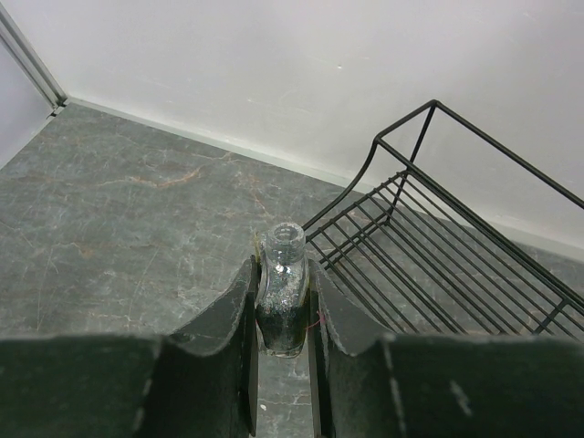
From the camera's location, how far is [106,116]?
2.310ft

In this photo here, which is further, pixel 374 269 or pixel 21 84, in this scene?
pixel 21 84

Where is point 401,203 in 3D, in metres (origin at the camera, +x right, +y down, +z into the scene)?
(0.179, -0.025, 0.572)

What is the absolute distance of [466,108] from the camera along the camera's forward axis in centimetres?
43.8

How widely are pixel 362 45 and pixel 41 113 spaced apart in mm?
704

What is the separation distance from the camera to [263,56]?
49.0 cm

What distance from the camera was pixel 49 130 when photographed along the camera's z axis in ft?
2.260

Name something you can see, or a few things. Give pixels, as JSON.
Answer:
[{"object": "small open glass polish bottle", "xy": [281, 292]}, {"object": "wire basket", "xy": [456, 247]}]

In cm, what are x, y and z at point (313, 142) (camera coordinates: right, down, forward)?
(3.8, -12.7, 59.0)

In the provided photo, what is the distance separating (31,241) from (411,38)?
2.032ft

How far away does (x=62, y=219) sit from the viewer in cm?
58.1

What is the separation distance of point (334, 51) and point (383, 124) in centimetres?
12.4

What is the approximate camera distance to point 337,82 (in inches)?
18.93

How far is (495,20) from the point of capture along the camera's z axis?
1.156 ft

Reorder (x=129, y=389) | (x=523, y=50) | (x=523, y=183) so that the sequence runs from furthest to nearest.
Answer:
1. (x=523, y=183)
2. (x=523, y=50)
3. (x=129, y=389)

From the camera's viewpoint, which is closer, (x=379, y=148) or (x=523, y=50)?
(x=523, y=50)

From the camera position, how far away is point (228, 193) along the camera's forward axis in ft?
1.964

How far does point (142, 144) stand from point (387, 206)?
45.6 cm
